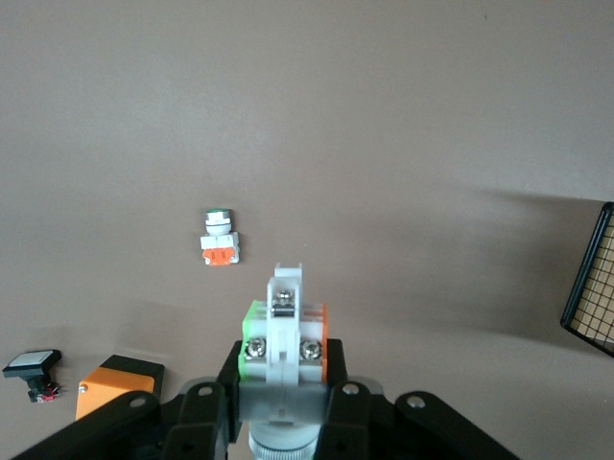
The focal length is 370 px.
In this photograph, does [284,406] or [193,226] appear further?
[193,226]

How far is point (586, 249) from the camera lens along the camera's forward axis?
436 mm

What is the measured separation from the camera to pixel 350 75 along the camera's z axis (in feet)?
1.354

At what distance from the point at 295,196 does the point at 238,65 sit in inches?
6.27

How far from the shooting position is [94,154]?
1.416ft

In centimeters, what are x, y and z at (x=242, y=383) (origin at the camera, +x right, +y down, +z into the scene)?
(-2.4, 5.2, 13.0)

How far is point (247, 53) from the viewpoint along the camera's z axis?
411 mm

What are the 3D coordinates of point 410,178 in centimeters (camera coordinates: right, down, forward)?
(11.5, -6.4, 42.9)

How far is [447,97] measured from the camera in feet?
1.359

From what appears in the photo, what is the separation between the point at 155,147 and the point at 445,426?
1.387 feet

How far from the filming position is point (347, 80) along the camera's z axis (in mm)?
414

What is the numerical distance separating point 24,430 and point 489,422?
60.9 centimetres

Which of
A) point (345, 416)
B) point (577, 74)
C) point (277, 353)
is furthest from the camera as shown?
point (577, 74)

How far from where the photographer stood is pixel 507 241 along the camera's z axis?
17.24 inches

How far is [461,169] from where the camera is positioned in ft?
1.398

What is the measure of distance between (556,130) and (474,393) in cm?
33.1

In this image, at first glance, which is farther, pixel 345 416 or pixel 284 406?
pixel 284 406
